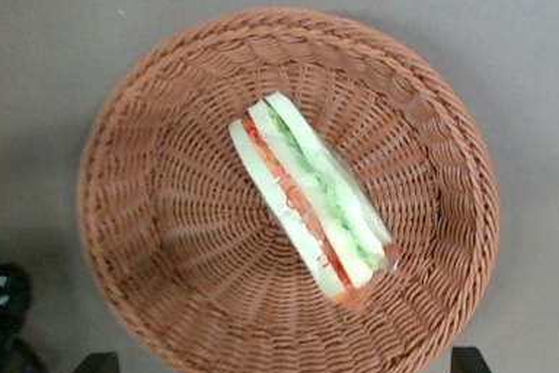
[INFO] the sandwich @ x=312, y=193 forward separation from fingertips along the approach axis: 19 cm.
